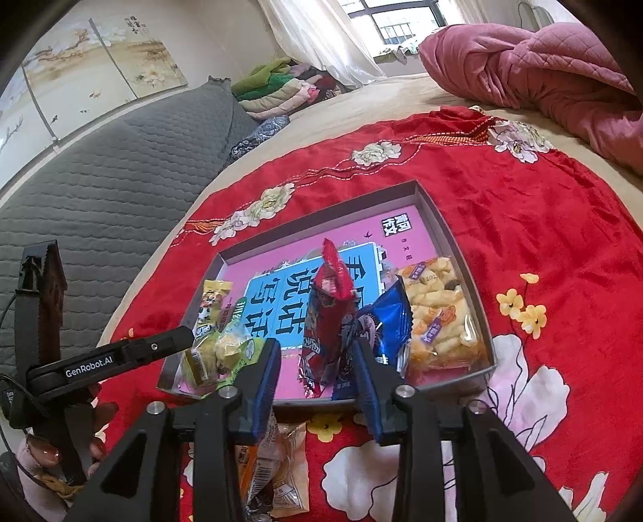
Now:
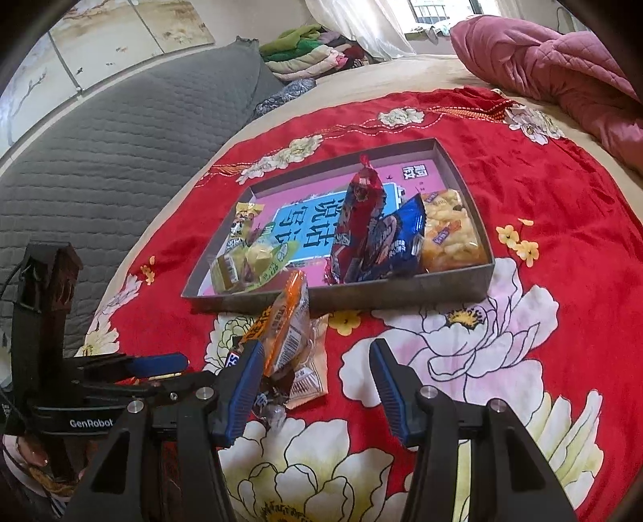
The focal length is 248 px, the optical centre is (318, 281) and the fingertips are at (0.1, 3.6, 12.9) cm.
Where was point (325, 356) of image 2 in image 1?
[306, 466]
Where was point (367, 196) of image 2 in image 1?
[335, 302]
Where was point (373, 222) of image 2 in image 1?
[346, 328]
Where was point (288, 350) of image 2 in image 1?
[260, 481]
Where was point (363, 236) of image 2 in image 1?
[335, 343]
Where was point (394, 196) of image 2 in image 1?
[374, 262]
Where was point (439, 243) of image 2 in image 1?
[429, 342]
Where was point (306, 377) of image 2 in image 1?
[285, 495]
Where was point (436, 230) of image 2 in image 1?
[425, 322]
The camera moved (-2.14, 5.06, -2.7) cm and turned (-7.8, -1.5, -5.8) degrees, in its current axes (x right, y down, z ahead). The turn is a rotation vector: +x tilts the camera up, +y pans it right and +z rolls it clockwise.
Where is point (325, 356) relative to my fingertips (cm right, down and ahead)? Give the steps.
In image 1: (306, 466)
Lens distortion: too large to triangulate
Depth: about 17.6 cm
Right of the camera: about 0.5 cm
Down from the camera: about 5.5 cm
Offset = (right, down, depth) - fingertips = (0.5, 5.5, 17.6) - (0.1, 3.6, 12.9) = (0.4, 1.9, 4.7) cm
Is that point where the fingertips would close? no
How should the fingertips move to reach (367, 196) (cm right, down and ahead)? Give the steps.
In image 1: (335, 302)
Lens distortion: small
Without the rotation = (335, 302) rotated by (7.8, 1.5, 5.8) degrees = (341, 270)
Shift in y = 270 - 196 = 74 px
Pixels from centre = 270 - 281 = -11 px
Depth = (focal length * move down - pixels from centre * move ahead) / shift = (248 * 5.06 - (-11) * (-2.7)) / 74 = (1254.88 - 29.7) / 74 = 1225.18 / 74 = 16.6 cm
Right of the camera: about 3.5 cm
Down from the camera: about -6.0 cm
Offset = (right, down, depth) - fingertips = (3.5, -6.0, 16.6) - (0.1, 3.6, 12.9) = (3.4, -9.6, 3.7) cm
Is that point where the fingertips would close? no
